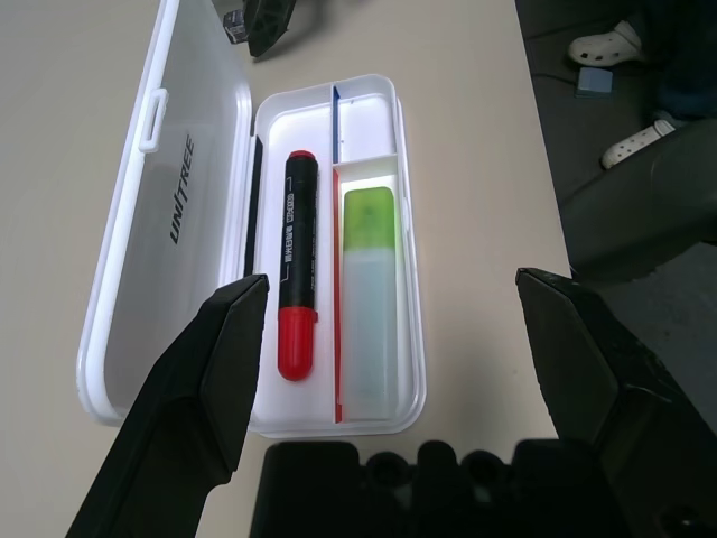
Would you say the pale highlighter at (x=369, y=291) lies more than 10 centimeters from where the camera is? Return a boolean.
true
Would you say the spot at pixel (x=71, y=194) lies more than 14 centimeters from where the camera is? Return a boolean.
true
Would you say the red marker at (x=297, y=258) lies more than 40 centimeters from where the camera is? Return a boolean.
false
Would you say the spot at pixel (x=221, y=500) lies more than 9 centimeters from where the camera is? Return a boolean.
true
